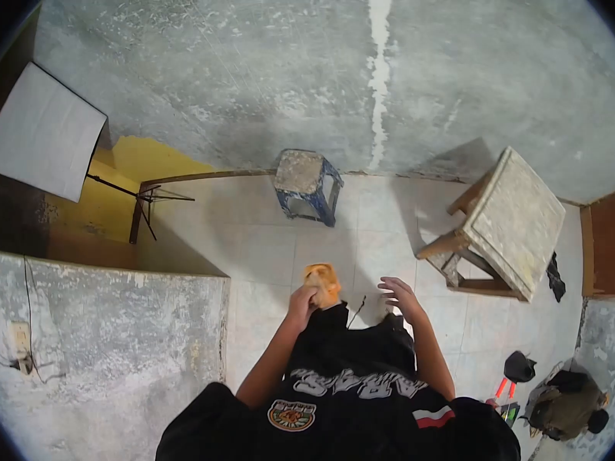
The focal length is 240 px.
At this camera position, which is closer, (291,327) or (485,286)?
(291,327)

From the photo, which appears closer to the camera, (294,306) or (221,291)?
(294,306)

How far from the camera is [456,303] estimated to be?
1.229 metres

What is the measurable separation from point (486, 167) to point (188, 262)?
2.207 meters

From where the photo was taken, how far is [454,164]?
1.178 meters

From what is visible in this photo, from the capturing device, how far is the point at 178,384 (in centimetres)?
96.4

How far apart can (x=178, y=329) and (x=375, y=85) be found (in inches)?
56.75

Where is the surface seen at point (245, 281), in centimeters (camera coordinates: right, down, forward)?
(-42.3, 34.6, 154.5)

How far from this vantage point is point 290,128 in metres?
1.103

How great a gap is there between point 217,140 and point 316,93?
68.1 centimetres

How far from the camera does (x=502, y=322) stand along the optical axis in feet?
3.744

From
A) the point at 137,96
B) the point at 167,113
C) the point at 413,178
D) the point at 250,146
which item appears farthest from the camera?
the point at 413,178

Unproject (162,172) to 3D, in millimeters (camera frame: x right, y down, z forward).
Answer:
(-1220, -497, 1686)

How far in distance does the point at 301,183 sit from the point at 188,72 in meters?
0.728

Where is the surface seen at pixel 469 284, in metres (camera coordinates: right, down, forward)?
(0.818, 0.265, 0.969)

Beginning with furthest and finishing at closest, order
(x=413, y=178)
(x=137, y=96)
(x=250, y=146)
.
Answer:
(x=413, y=178), (x=250, y=146), (x=137, y=96)

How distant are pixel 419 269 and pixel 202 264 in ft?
5.048

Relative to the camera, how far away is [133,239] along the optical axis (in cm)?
182.3

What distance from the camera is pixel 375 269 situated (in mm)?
1397

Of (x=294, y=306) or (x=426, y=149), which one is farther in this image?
(x=426, y=149)

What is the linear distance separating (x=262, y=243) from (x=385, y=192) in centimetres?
89.8

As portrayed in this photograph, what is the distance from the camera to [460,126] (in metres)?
0.830

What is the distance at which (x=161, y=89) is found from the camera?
0.731 metres
